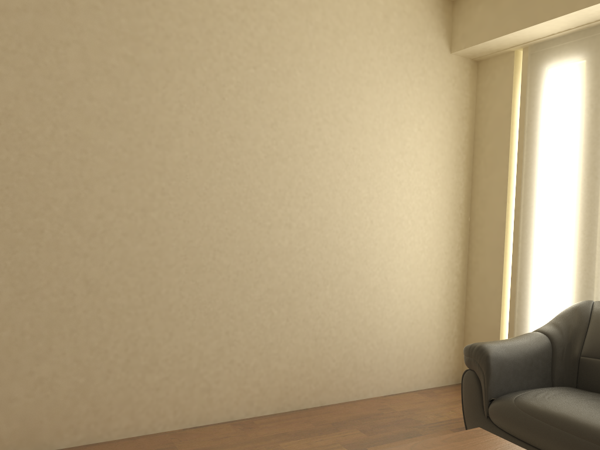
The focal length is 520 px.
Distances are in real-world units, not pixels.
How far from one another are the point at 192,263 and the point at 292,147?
0.98m

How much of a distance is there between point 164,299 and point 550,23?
2962 mm

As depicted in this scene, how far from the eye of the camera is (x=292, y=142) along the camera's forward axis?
3.37m

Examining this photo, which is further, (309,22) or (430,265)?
(430,265)

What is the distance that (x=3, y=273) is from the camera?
8.51 feet

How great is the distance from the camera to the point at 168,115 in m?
2.97

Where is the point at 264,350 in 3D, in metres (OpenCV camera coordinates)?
(-0.23, 0.80, 3.33)

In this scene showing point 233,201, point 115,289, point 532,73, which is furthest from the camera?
point 532,73

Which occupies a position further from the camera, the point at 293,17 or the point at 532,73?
the point at 532,73

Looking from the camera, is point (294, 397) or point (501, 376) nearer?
point (501, 376)

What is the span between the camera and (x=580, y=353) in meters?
2.89

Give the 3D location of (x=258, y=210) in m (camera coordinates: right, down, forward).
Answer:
(-0.26, -0.09, 3.27)

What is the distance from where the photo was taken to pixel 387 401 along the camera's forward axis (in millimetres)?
3713

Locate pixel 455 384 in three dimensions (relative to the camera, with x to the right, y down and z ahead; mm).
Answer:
(1246, 1278, 4160)

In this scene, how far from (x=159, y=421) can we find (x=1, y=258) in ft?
4.12

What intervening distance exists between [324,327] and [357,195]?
94cm

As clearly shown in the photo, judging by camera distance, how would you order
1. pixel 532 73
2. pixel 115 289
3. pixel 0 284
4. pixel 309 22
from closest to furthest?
pixel 0 284 < pixel 115 289 < pixel 309 22 < pixel 532 73

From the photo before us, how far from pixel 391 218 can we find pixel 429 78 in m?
1.11

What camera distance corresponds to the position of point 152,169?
9.64 ft

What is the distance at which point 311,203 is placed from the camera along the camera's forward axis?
136 inches

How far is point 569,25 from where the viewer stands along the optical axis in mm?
3357

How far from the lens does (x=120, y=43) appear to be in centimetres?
283

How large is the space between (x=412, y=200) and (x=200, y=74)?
1.79 m
